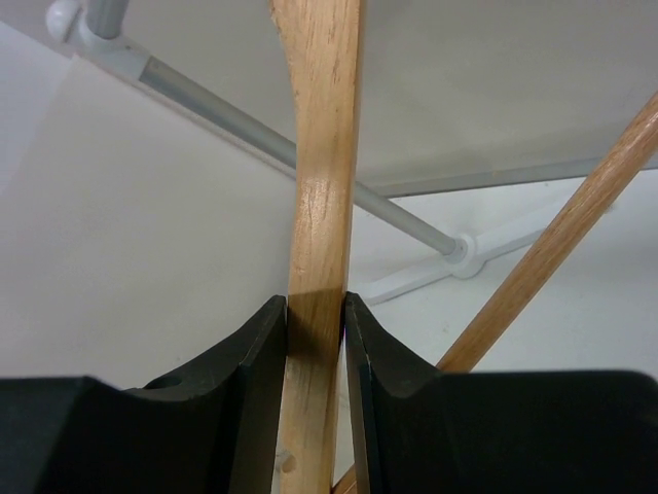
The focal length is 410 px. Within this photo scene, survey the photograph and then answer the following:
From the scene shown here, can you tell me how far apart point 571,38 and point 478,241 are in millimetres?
251

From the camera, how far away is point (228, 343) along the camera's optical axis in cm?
9.7

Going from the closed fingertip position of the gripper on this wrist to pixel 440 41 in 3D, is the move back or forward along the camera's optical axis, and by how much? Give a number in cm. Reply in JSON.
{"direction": "forward", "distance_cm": 24.0}

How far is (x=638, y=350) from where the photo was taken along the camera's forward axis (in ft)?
1.202

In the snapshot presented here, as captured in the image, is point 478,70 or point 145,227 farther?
point 145,227

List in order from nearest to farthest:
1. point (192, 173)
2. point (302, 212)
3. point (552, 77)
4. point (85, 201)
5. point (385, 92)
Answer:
point (302, 212), point (552, 77), point (385, 92), point (85, 201), point (192, 173)

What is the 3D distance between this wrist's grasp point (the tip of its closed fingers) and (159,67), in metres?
0.252

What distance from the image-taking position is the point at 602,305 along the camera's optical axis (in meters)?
0.403

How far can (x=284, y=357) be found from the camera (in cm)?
12.8

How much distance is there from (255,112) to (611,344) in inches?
23.03

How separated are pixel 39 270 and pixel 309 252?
2.421ft

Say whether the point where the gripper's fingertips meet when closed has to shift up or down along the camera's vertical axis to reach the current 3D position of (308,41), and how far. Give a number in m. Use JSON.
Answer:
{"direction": "up", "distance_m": 0.085}

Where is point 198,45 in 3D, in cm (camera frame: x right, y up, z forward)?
(-17.8, 27.5, 54.3)

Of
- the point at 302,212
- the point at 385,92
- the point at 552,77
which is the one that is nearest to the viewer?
the point at 302,212

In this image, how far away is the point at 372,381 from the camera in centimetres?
7.3

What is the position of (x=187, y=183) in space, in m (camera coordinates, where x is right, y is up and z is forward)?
(-0.288, 0.133, 0.813)

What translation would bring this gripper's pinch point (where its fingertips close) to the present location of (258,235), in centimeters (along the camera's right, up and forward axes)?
(-15.6, 5.2, 75.8)

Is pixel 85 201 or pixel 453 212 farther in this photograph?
pixel 85 201

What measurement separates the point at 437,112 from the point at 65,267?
66.1 centimetres

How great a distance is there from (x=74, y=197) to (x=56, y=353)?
0.276 meters

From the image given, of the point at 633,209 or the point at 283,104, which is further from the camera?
the point at 283,104

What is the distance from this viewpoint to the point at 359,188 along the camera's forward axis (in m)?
0.423

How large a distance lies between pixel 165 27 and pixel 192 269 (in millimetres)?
452

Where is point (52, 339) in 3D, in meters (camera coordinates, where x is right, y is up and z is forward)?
(-0.484, -0.155, 0.700)

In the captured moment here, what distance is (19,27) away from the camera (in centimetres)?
68.6

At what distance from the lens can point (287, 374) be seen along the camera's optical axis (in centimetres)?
14.0

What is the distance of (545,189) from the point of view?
1.642 feet
